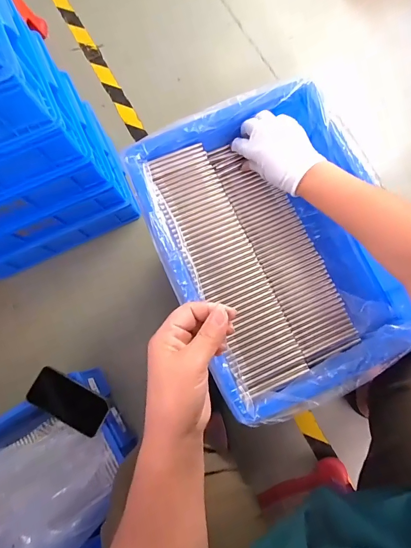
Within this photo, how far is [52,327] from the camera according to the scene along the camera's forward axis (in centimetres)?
94.6

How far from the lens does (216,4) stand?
969mm

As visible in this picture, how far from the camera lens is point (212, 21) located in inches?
37.44

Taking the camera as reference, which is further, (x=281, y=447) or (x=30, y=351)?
(x=30, y=351)

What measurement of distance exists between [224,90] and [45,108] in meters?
0.612

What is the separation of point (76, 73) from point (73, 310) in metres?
0.671

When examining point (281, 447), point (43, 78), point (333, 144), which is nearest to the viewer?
point (333, 144)

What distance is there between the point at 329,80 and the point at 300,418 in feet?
3.102

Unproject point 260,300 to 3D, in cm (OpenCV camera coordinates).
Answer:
(8.0, 3.6, 47.0)

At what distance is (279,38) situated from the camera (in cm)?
95.7

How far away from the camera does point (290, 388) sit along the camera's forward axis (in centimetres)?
42.2

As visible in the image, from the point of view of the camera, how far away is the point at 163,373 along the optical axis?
296 millimetres

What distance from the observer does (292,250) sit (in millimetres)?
523

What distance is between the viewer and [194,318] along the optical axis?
0.325m

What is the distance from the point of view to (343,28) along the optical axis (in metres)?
0.918

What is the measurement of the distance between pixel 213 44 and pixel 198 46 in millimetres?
44

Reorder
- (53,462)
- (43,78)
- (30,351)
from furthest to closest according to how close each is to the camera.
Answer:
(30,351)
(53,462)
(43,78)

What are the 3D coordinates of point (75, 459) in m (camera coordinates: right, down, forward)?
(-0.246, 0.358, 0.706)

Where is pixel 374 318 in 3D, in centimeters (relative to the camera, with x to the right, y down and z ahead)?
(27.2, 7.2, 51.6)

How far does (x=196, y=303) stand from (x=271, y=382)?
7.38 inches

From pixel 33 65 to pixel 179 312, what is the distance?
44.6 cm

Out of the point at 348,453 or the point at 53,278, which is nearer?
the point at 348,453

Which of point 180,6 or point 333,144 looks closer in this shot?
point 333,144
